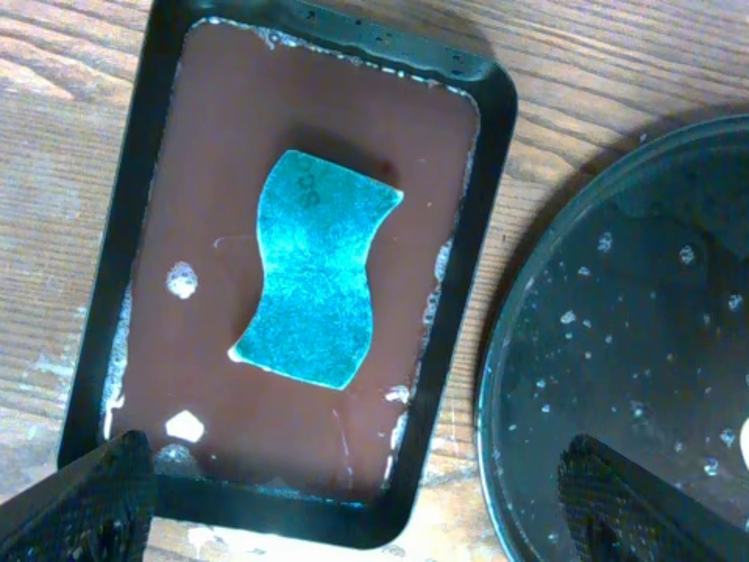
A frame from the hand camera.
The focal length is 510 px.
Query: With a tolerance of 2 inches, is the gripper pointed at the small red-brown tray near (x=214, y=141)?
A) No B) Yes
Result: A
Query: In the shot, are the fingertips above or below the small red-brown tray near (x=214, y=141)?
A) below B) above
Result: A
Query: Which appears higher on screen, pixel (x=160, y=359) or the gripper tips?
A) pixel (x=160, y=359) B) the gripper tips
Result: A
